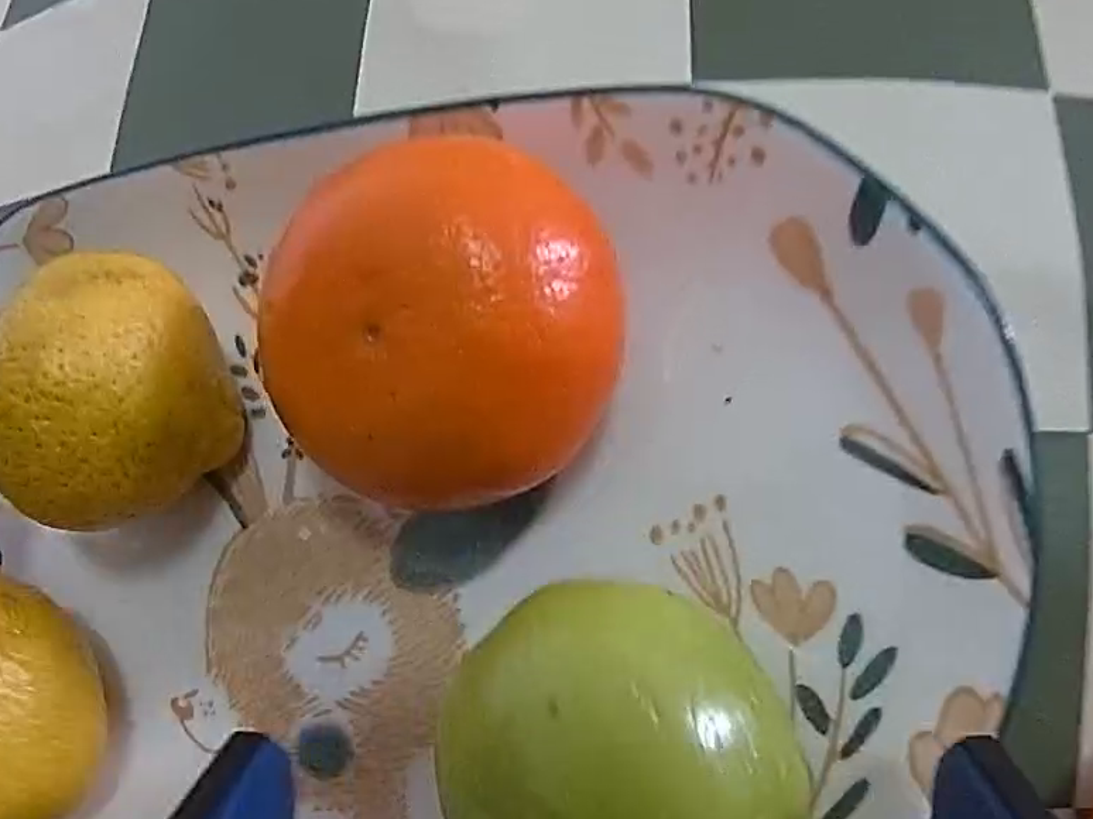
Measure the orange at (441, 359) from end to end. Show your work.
Real size ≈ 5.9 cm
Edge pixels: (441, 132), (441, 510)
Size in the image = 510 - 132 = 378 px
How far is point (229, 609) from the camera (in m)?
0.17
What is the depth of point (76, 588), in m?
0.18
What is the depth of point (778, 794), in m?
0.12
